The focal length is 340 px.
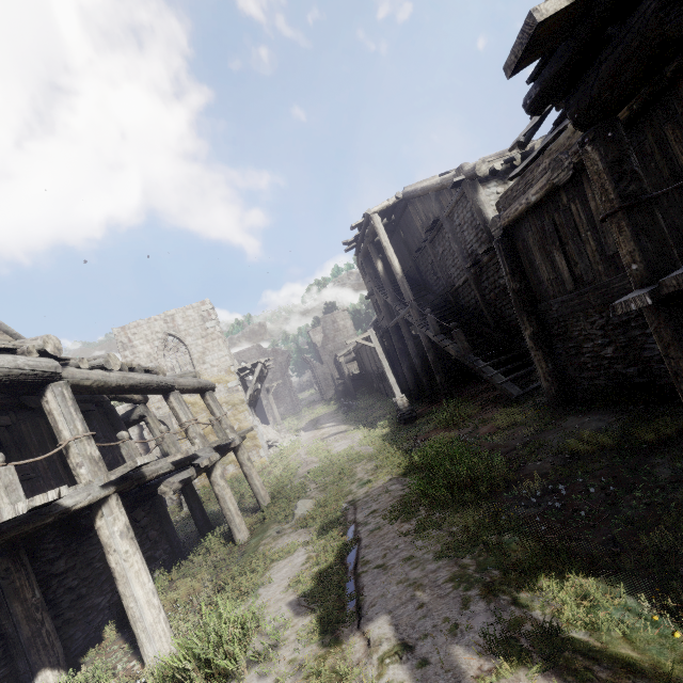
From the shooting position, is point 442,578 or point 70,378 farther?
point 70,378

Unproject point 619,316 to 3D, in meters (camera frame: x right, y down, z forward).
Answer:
(5.26, -0.47, 6.46)

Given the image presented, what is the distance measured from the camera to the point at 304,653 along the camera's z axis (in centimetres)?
366

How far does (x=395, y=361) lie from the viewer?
931 inches

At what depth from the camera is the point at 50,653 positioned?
5.40 metres

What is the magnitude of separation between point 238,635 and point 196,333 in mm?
20223

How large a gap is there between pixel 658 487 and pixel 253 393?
70.8 feet

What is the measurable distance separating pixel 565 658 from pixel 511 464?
462cm

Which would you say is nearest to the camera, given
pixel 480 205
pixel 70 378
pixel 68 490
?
pixel 68 490

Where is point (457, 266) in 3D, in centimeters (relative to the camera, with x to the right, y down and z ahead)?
(535, -348, 1579)

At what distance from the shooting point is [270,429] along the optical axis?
26.7 m

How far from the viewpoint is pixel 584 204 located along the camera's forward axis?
646 cm

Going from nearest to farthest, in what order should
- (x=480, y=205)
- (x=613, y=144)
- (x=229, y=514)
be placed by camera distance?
(x=613, y=144), (x=229, y=514), (x=480, y=205)

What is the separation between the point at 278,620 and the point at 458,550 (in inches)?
92.8

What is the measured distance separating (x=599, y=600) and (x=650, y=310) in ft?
9.32

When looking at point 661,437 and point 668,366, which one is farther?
point 661,437

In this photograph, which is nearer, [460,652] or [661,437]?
[460,652]

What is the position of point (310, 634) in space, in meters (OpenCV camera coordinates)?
(-0.35, 3.23, 3.76)

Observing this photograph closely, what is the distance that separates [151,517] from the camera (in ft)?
31.3

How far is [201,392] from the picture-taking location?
38.7ft

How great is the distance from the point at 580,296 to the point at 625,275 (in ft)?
3.74

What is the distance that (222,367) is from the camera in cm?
2186

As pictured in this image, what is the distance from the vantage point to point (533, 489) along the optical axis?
17.2 feet
